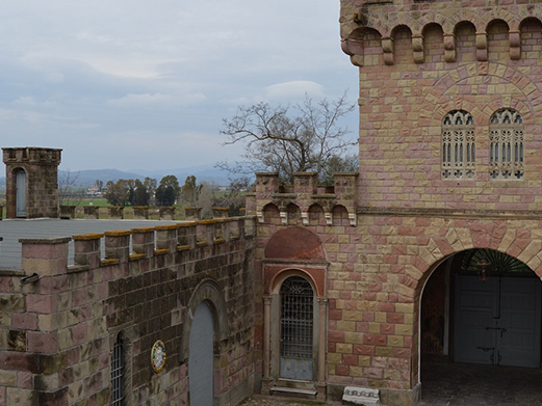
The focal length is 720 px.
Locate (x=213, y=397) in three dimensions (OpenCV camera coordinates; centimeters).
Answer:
(-116, 394, 1462)

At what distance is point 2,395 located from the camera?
9.20 metres

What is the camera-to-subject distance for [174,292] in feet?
41.1

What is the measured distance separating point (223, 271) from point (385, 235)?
3.63 m

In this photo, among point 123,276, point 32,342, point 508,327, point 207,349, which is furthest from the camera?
point 508,327

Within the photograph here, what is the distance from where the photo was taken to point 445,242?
15.2 metres

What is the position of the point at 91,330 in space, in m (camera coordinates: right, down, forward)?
(-2.49, 1.77, 9.95)

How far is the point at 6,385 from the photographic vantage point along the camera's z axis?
9180 millimetres

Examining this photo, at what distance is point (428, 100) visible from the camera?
50.1ft

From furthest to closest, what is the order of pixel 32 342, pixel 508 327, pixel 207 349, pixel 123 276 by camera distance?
pixel 508 327 → pixel 207 349 → pixel 123 276 → pixel 32 342

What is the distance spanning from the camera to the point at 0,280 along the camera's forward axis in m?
9.12

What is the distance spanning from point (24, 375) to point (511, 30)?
36.6ft

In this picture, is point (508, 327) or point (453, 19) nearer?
point (453, 19)

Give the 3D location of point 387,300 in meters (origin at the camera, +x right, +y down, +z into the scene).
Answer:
(2.51, 2.10, 15.58)

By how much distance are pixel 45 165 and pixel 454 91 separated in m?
10.3

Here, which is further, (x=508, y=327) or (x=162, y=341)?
(x=508, y=327)

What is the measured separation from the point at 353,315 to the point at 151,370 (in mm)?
5501

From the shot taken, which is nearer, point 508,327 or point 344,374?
point 344,374

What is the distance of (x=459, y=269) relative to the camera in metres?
19.8

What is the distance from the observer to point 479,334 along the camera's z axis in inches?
778

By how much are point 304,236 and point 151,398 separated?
18.5 ft

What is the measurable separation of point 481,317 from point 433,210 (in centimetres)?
585

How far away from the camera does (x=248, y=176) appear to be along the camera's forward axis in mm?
37195
